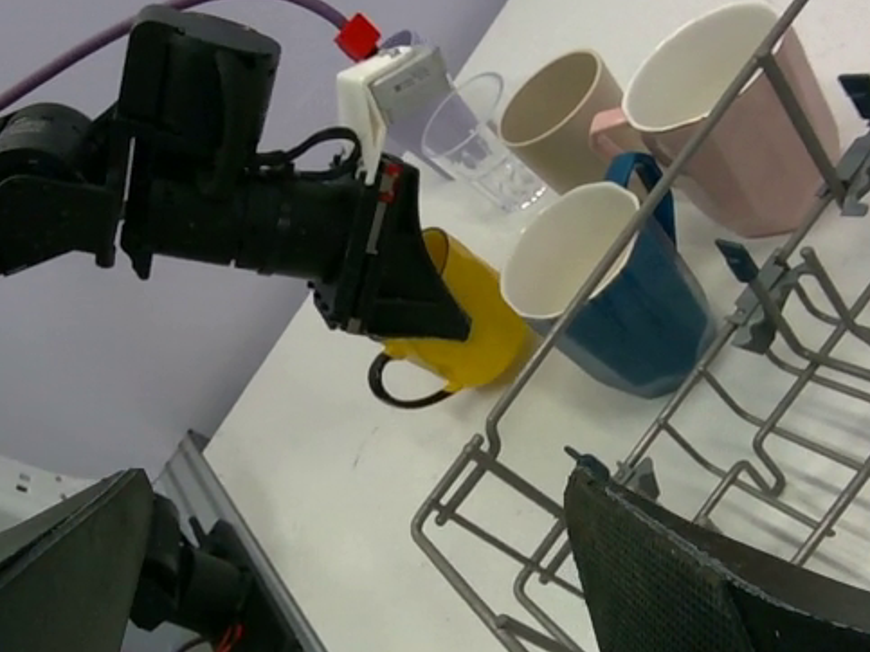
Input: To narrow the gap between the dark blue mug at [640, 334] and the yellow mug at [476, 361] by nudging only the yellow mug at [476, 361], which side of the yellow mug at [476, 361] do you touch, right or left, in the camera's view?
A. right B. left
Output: B. left
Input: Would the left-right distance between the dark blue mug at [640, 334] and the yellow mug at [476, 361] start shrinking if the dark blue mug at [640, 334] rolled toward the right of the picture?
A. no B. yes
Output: A. no
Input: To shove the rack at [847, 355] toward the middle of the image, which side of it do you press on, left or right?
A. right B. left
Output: A. right
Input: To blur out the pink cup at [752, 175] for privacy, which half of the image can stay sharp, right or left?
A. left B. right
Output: A. left
